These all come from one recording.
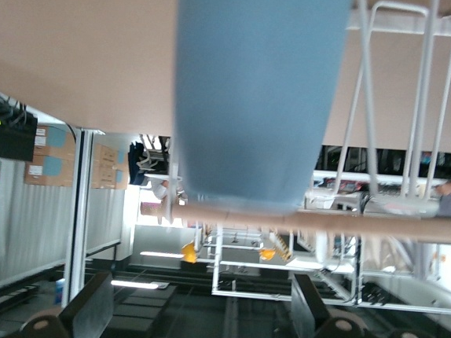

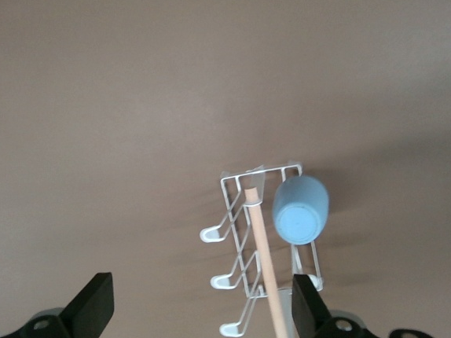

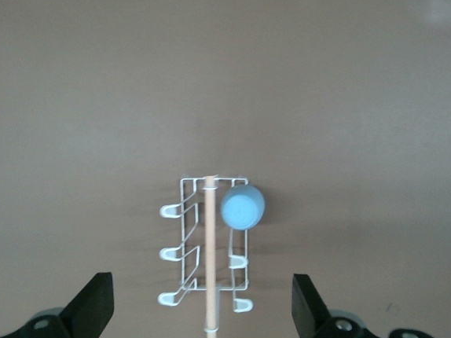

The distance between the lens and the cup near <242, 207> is 46.0 cm.
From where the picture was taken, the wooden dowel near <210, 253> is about 44.5 cm away.
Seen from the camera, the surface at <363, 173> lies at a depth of 61.6 cm.
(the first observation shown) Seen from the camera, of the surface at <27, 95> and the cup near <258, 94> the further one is the surface at <27, 95>.
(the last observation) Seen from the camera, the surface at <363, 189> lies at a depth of 61.7 cm.
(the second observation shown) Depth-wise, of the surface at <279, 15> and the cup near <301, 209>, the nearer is the cup near <301, 209>.
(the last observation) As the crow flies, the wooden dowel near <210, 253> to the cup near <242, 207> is 8.3 cm.
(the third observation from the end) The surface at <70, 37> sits 33.1 cm from the camera.
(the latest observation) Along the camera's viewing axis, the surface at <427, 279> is 62.1 cm out.
